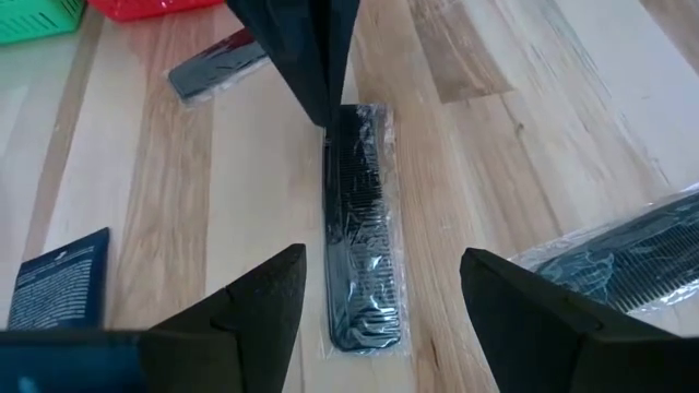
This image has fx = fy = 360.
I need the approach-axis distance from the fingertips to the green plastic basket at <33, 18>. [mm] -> ~176 millimetres.
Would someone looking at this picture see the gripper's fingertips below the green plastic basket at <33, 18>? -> Yes.
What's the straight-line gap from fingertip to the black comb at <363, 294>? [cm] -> ~5.1 centimetres.
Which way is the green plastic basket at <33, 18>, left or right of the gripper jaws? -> Left.
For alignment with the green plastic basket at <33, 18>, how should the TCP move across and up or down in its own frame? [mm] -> 230 millimetres to the left and 86 millimetres up.
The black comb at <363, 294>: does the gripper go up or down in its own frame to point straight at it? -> Down.
